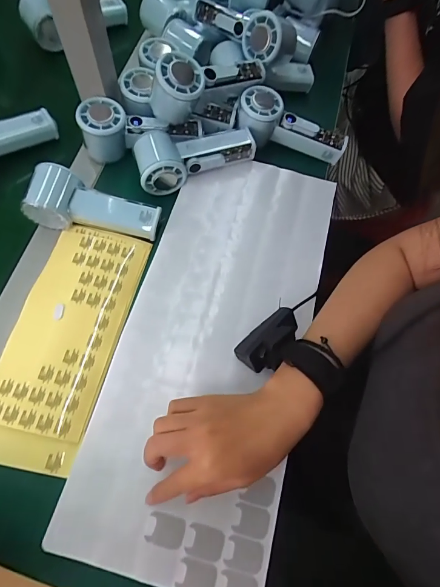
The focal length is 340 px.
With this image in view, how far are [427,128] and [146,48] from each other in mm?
457

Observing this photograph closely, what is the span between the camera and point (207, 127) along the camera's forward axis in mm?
462

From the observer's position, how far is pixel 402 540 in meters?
0.234

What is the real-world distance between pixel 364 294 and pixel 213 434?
19.7cm

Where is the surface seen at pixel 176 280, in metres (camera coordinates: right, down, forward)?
(-0.050, -0.015, 0.393)

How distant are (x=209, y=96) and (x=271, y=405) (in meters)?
0.387

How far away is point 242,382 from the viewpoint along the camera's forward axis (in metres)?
0.350

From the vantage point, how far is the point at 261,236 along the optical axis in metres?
0.432

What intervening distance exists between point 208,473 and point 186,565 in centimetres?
10.3

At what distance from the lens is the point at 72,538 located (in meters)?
0.304

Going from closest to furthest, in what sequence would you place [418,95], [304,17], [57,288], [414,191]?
[57,288] → [418,95] → [304,17] → [414,191]

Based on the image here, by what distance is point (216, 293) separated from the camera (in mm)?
394

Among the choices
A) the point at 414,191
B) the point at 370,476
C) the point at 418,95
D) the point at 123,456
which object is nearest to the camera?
the point at 370,476

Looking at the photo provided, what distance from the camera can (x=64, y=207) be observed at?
0.394 meters

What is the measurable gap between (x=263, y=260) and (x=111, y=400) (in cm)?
23.3

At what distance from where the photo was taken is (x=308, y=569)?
1.457 feet

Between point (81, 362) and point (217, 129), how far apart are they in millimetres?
344

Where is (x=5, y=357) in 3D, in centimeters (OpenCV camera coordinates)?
(-22.2, 6.6, 35.4)

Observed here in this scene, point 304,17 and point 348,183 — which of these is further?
point 348,183

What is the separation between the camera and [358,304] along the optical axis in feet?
1.101

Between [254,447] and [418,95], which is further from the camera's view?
[418,95]

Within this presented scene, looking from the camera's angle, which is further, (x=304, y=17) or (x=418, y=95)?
(x=304, y=17)

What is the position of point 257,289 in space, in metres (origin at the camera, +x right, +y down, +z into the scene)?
(0.044, -0.005, 0.402)
